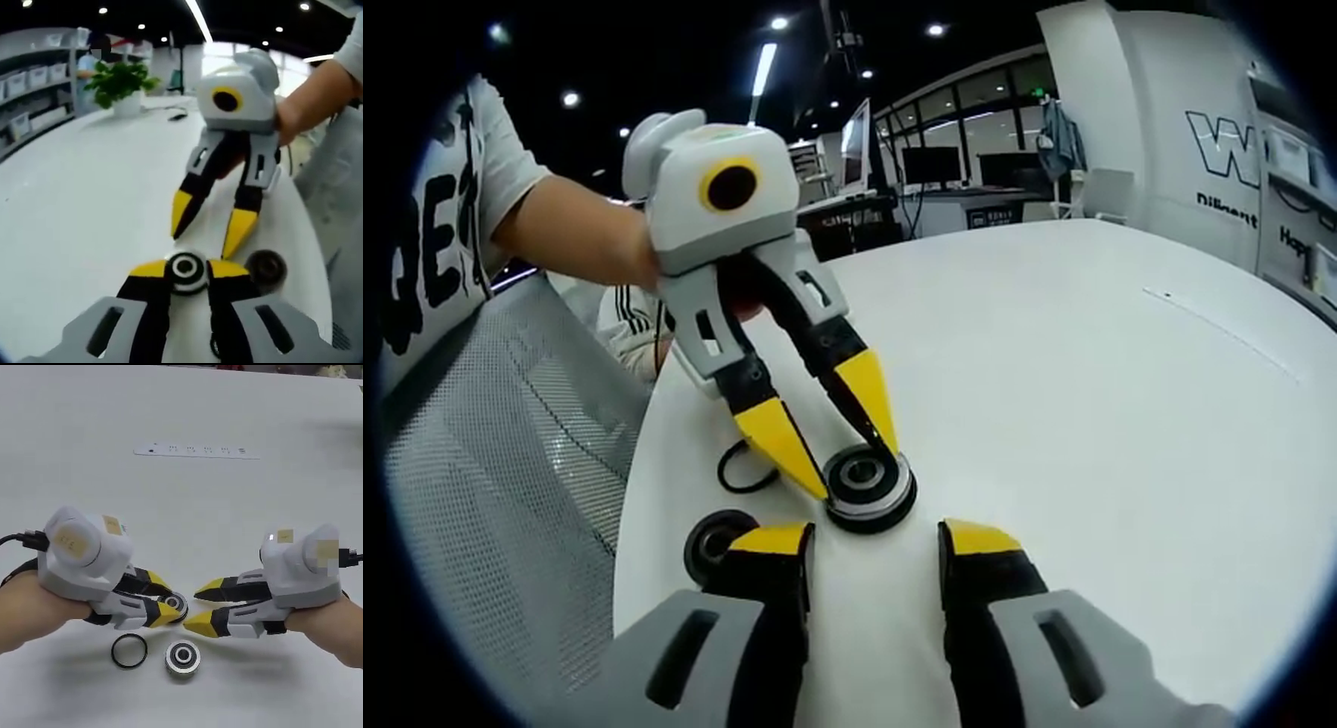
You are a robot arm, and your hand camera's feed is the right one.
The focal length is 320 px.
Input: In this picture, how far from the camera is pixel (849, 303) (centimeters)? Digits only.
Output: 37.6
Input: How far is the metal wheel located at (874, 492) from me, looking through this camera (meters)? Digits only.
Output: 0.128
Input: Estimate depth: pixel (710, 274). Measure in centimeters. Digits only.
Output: 14.4
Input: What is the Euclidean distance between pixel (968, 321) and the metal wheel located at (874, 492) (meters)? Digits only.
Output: 0.201
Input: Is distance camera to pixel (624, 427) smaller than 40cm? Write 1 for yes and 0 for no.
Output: 1
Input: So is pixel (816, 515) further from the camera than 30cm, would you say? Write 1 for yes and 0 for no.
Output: 0
